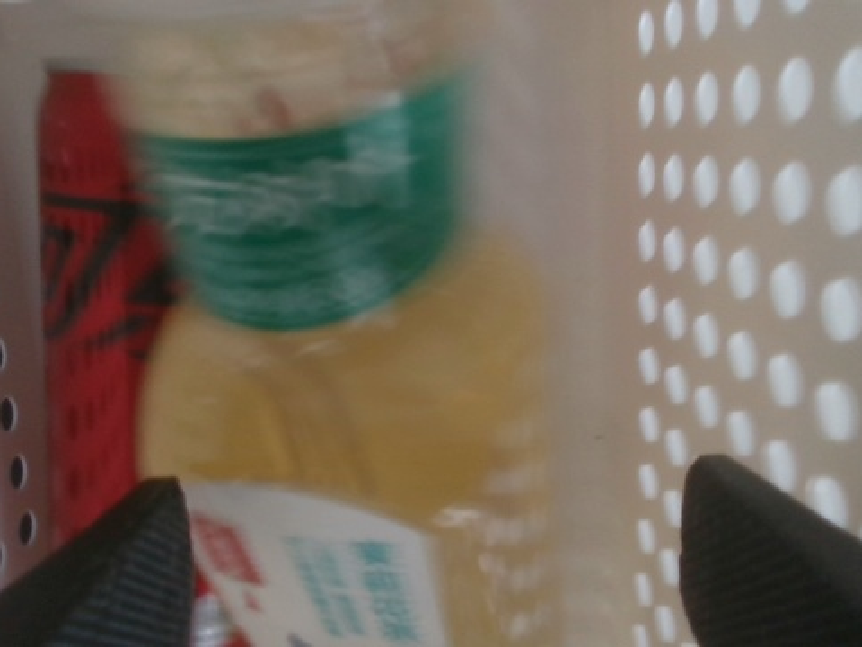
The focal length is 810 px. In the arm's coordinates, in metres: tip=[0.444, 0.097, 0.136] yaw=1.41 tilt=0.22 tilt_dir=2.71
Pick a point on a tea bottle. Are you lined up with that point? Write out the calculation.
Tea bottle: at (361, 342)
Going straight down, the gripper lands at: (415, 407)
Error right in the picture ≈ -0.012 m
Error up in the picture ≈ 0.016 m
Picture right, in the arm's axes = (cos(yaw), sin(yaw)) = (cos(1.41), sin(1.41)) = (0.160, 0.987)
Picture up, in the arm's axes = (-sin(yaw), cos(yaw)) = (-0.987, 0.160)
Move = error right · picture right + error up · picture up = -0.012 · (0.160, 0.987) + 0.016 · (-0.987, 0.160) = (-0.018, -0.009) m
New position = tip + move = (0.444, 0.097) + (-0.018, -0.009) = (0.426, 0.088) m
Distance to move = √((-0.018)² + (-0.009)²) = 0.02012 m
Lined up (within 0.02 m)? 0.02012 ≥ 0.02, so no
